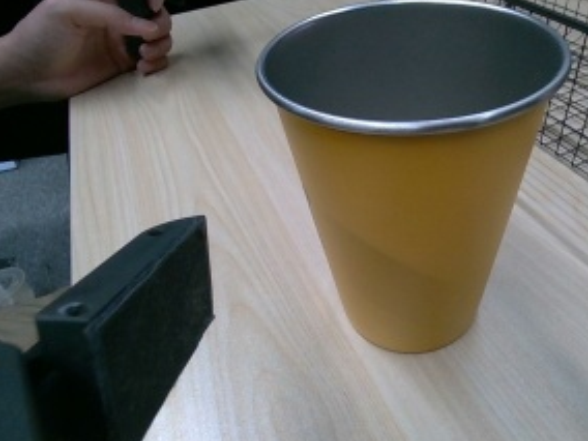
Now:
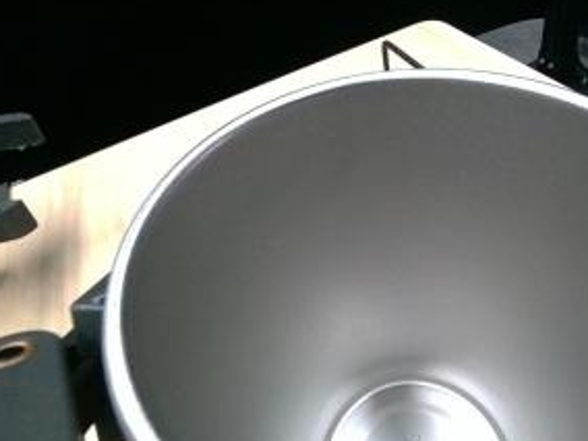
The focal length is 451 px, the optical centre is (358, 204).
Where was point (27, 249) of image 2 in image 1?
[193, 44]
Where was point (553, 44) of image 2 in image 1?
hidden
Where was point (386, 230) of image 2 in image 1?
out of view
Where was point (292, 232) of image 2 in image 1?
out of view
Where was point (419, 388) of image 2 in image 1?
out of view
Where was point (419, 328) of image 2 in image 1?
out of view
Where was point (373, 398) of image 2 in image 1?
out of view
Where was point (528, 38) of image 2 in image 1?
hidden
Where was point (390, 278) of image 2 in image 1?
out of view
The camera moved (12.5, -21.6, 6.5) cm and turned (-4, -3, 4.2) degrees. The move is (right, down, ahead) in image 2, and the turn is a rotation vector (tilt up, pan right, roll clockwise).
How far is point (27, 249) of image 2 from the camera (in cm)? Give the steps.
Same point in image 1: (193, 44)
Lens distortion: small
Corrected for the turn = (193, 44) rotated by (4, 3, -4.2) degrees = (203, 23)
Parallax in y = 23 - 249 = -226 px
Pixels from centre = 23 - 204 = -181 px
Depth = (focal length * move down - pixels from centre * move ahead) / parallax = (451 * (-21.6) - (-181) * 6.5) / (-226) = (-9741.6 - (-1176.5)) / (-226) = -8565.1 / (-226) = 37.9 cm
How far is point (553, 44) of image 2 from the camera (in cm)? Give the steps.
Same point in image 1: hidden, so can't triangulate
Depth ~ 132.8 cm
